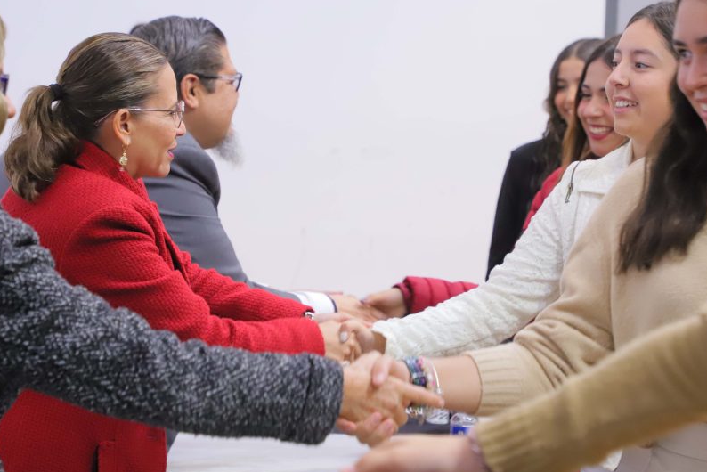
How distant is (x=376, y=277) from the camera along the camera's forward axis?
4367 millimetres

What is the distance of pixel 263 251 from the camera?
170 inches

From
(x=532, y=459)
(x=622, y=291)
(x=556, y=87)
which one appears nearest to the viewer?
(x=532, y=459)

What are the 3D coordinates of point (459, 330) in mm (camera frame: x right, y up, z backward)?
(233, -209, -2168)

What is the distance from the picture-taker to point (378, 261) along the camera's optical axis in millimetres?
4367

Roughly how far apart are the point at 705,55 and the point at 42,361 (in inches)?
43.5

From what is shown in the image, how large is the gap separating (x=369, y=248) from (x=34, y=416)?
261 centimetres

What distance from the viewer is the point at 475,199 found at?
439 cm

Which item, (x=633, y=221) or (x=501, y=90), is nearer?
(x=633, y=221)

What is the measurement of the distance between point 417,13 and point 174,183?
1887 mm

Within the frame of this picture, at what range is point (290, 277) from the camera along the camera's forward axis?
4344mm

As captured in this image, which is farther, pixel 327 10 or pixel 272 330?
pixel 327 10

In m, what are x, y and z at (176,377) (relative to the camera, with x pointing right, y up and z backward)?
(-0.22, -0.18, -1.23)

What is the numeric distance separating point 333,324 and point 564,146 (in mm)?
1230

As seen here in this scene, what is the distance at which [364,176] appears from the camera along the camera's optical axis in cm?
435

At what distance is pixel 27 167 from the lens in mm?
1995

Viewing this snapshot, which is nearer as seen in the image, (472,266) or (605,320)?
(605,320)

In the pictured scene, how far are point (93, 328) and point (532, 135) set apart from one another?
3415mm

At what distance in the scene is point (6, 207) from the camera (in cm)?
202

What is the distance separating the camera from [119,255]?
6.23ft

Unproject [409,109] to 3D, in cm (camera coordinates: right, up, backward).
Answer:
(25, 56, -434)

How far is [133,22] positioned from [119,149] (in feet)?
7.23

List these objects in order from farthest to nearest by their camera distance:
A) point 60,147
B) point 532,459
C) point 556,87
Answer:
point 556,87 → point 60,147 → point 532,459
